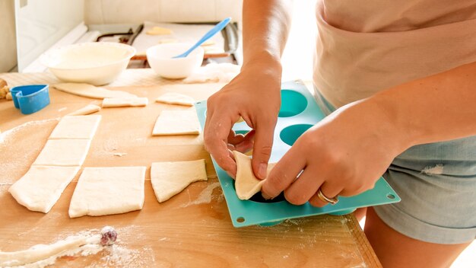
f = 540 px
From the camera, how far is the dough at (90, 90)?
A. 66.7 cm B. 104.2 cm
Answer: B. 104.2 cm
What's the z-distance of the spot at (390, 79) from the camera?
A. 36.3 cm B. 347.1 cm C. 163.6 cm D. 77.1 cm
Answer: D. 77.1 cm
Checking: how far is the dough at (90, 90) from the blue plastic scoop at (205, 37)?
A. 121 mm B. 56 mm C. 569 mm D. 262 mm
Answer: D. 262 mm
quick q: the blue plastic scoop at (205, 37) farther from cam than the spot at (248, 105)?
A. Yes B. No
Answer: A. Yes
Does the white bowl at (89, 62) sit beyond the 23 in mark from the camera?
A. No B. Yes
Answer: B. Yes
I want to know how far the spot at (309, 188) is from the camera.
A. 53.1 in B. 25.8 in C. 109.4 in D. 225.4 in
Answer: B. 25.8 in
